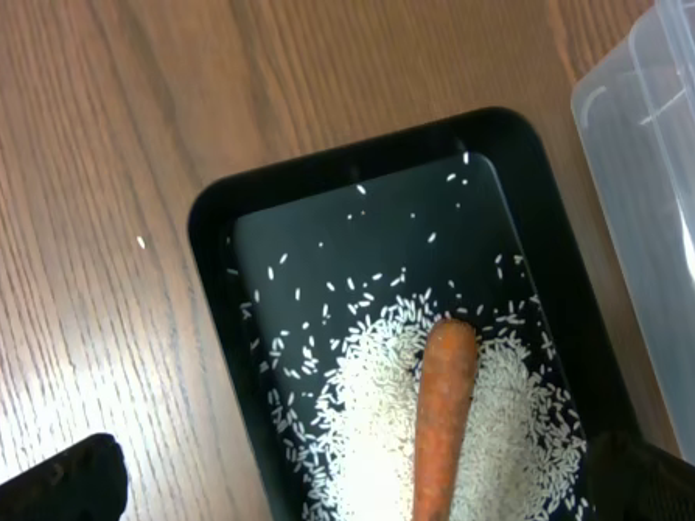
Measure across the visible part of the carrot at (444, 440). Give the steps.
True size ≈ 2.3 cm
Edge pixels: (416, 437), (461, 443)
Apparent size = √((461 − 416)² + (443 − 437)²) = 45 px
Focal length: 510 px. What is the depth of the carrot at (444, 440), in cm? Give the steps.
Depth = focal length × true size ÷ apparent size = 510 × 2.3 ÷ 45 = 26.1 cm
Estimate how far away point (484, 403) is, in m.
0.284
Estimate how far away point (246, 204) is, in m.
0.272
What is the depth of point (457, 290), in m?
0.289
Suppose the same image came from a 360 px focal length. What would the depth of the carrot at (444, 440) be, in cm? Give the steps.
Depth = focal length × true size ÷ apparent size = 360 × 2.3 ÷ 45 = 18.4 cm
